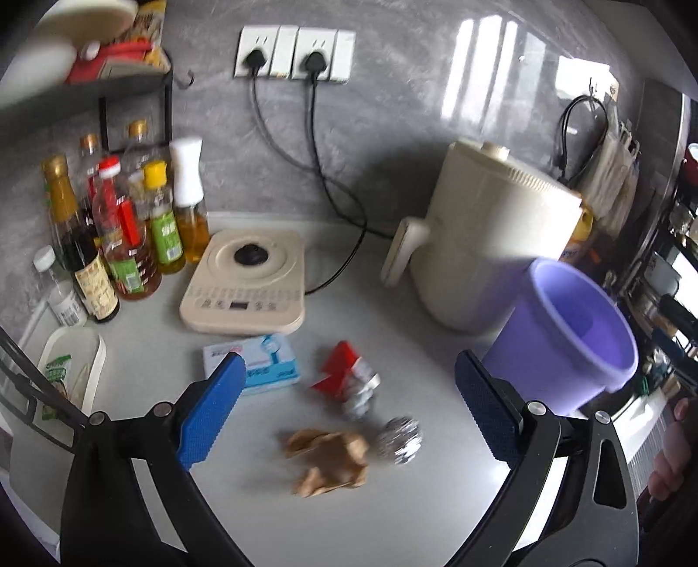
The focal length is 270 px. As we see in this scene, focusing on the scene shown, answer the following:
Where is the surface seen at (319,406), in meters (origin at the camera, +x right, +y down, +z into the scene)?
(-0.031, 0.139, 0.271)

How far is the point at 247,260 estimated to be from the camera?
15.48 inches

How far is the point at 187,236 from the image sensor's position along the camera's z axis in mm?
387

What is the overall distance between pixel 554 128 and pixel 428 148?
321 millimetres

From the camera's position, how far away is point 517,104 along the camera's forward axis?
0.355 meters

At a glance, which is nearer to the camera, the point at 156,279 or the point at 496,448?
the point at 496,448

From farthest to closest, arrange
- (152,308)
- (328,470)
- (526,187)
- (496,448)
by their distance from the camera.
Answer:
(152,308)
(526,187)
(328,470)
(496,448)

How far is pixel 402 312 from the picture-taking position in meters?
0.405

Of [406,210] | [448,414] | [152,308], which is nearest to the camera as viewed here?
[448,414]

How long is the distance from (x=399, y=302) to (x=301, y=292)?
0.159m

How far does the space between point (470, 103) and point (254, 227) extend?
0.455 m

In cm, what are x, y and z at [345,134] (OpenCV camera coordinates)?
(-0.3, -23.6, 39.3)

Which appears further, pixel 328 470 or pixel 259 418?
pixel 259 418

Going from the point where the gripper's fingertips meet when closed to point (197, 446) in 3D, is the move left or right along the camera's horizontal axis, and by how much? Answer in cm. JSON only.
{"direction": "left", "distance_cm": 4.6}

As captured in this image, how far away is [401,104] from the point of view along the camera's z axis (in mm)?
364

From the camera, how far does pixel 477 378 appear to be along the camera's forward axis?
0.285 feet

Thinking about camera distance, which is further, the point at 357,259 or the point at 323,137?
the point at 357,259

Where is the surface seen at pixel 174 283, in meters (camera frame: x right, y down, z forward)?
(-0.280, 0.005, 0.369)

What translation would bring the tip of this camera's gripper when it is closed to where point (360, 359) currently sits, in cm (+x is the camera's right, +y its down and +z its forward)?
(1.5, 6.0, 18.0)

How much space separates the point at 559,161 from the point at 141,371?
0.855 metres

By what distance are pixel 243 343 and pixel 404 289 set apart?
276 millimetres

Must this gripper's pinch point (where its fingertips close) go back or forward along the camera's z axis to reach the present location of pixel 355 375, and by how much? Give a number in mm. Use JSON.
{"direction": "forward", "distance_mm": 150}

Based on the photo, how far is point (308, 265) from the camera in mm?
458

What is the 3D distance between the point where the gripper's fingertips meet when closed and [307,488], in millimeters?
143

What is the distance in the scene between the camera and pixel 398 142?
41.0cm

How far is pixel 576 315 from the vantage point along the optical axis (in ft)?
0.947

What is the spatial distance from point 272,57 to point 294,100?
85 mm
